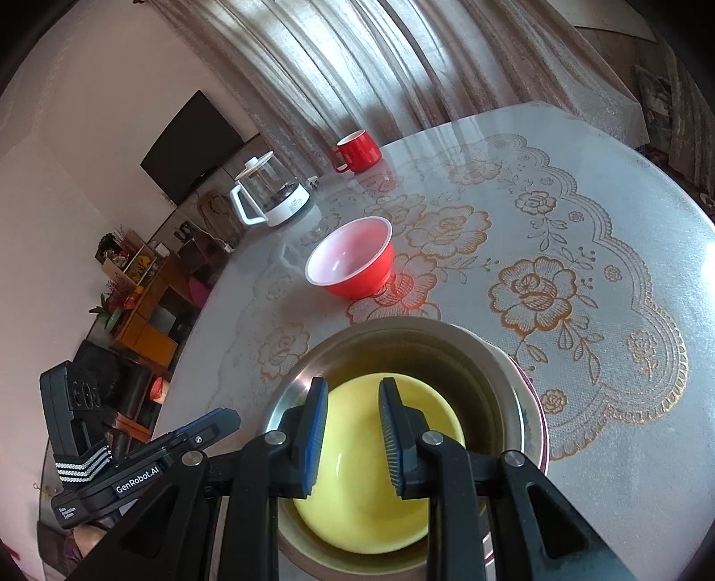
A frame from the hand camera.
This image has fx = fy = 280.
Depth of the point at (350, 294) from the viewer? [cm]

30.3 centimetres

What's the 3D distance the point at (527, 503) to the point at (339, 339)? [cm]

16.8 centimetres

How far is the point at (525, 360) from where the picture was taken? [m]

0.181 metres

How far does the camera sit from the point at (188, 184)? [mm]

1870 millimetres

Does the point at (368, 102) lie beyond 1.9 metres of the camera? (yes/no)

No

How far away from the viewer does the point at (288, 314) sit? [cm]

38.5 centimetres

